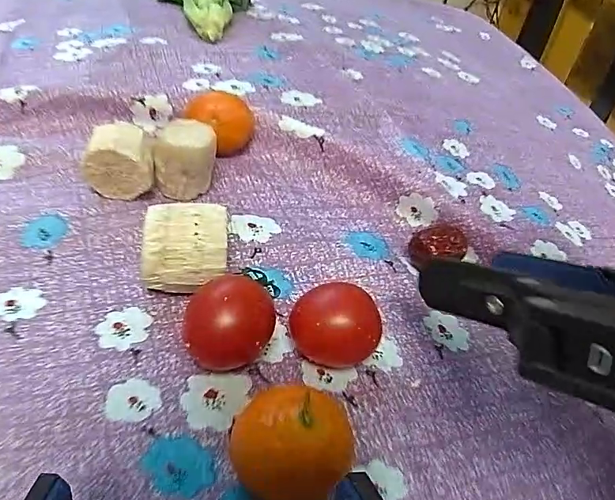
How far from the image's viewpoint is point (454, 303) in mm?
159

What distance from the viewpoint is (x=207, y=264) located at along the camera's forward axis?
0.541ft

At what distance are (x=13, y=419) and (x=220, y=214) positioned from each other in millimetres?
101

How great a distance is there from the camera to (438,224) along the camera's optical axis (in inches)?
9.31

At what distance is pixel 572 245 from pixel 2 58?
0.419 meters

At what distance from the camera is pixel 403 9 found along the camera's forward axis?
23.48 inches

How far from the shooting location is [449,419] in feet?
0.558

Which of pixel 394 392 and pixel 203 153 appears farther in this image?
pixel 203 153

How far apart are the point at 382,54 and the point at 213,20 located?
6.15 inches

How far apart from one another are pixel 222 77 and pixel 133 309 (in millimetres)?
205

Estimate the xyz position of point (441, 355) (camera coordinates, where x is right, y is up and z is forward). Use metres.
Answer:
(0.056, -0.040, 0.191)

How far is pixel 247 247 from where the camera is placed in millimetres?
203

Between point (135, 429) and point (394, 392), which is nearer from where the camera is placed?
point (135, 429)

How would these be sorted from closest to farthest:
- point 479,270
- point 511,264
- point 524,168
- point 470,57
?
point 479,270 → point 511,264 → point 524,168 → point 470,57

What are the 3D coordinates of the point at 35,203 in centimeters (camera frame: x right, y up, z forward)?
(-11.9, 2.5, 19.4)

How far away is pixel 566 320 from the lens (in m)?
0.100

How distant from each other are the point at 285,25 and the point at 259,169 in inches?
9.94

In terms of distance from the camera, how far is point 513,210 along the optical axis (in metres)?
0.288

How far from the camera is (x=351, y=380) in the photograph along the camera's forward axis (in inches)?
6.73

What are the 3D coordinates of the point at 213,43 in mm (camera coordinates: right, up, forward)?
(-66, 168, 363)

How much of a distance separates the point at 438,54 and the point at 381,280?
37.1 cm

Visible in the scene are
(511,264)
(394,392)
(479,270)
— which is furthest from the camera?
(511,264)

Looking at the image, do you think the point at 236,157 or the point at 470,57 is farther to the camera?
the point at 470,57
